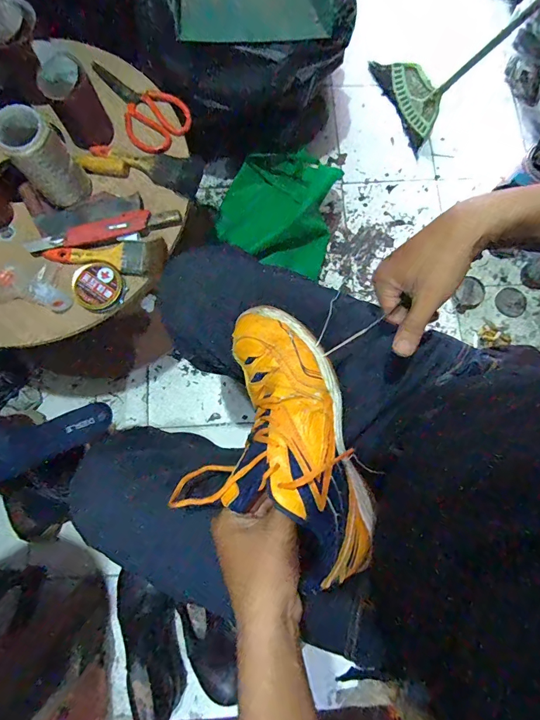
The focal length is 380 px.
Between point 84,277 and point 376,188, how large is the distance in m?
0.75

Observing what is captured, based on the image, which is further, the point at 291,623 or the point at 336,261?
the point at 336,261

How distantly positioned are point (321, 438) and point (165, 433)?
0.59 m

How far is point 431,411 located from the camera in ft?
1.35

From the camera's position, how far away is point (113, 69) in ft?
2.02

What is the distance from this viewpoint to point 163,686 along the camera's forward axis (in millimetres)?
675

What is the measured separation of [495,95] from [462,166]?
0.701 ft

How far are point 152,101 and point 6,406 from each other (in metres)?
0.67

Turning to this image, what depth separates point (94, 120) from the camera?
22.94 inches

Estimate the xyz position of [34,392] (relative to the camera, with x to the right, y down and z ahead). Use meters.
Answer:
(-0.525, 0.072, 0.859)

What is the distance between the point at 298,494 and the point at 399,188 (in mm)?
909

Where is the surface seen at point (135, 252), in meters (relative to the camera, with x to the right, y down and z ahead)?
(-0.202, -0.162, 0.577)

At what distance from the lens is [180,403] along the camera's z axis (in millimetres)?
870

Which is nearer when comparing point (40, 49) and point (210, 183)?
point (40, 49)

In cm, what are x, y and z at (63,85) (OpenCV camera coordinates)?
(-29.5, -39.3, 54.9)

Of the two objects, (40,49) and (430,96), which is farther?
(430,96)

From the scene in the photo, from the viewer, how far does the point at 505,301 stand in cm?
92.3

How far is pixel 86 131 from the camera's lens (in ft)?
1.92

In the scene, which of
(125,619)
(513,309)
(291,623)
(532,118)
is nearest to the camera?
(291,623)

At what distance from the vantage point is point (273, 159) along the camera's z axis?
35.39 inches

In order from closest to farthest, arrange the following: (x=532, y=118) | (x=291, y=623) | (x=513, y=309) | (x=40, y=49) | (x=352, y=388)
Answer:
(x=291, y=623)
(x=352, y=388)
(x=40, y=49)
(x=513, y=309)
(x=532, y=118)

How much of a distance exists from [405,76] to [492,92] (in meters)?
0.24

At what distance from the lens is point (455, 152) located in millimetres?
1001
